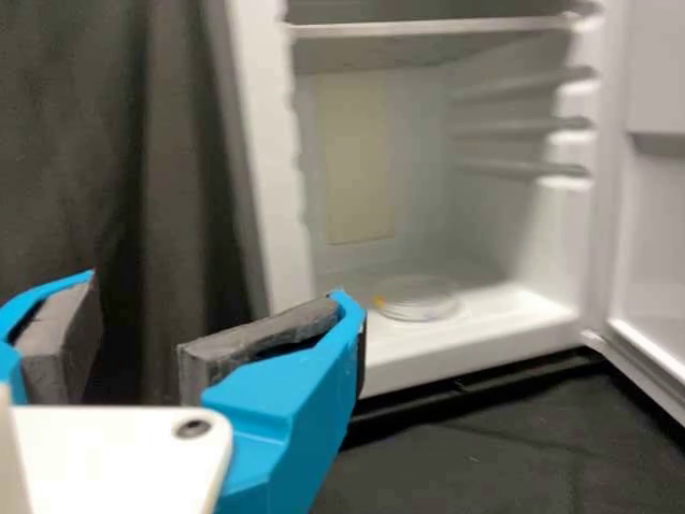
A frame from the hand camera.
[request] What's the distance from my viewpoint to point (258, 171)? Report lengths in mm.
[reply] 305
[request] Give me the depth of point (675, 44). Report lengths in mm.
[reply] 365
[request] Tell me the distance from the viewpoint to point (616, 452). Report lengths in mm.
[reply] 387
[request] What's the range from the camera to point (622, 437)? Report lengths in mm.
[reply] 400
